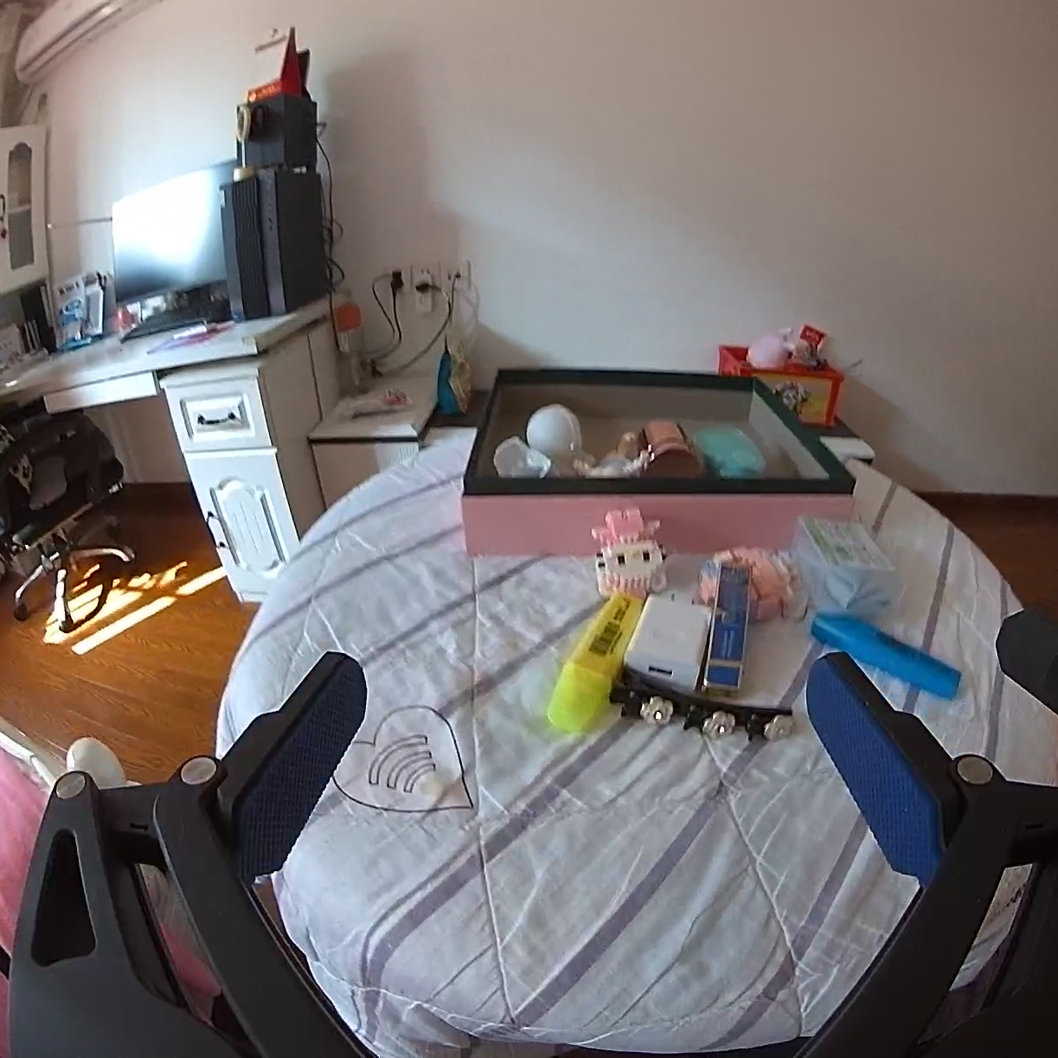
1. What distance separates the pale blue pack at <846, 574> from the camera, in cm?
29 cm
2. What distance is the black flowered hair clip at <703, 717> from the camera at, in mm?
239 mm
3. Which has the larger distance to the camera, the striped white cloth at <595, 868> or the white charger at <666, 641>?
The white charger
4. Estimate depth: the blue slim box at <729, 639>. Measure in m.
0.27 m
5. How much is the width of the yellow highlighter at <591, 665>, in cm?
3 cm
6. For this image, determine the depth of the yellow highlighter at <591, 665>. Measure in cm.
26 cm
